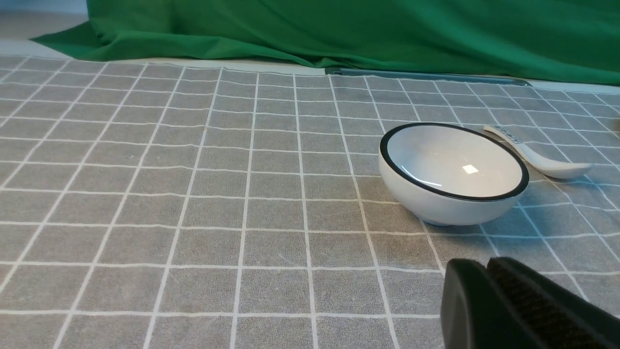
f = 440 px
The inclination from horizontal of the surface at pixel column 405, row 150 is 49 deg.
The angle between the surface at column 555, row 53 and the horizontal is 84 deg.
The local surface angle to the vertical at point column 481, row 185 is 54 deg.
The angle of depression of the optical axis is 34 deg.
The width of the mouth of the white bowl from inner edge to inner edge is 105 millimeters.
